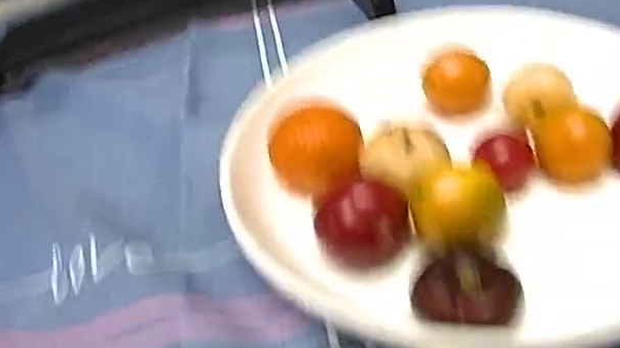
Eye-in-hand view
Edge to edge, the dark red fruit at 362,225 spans 0.037 m.
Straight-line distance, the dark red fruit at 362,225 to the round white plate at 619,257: 0.112 m.
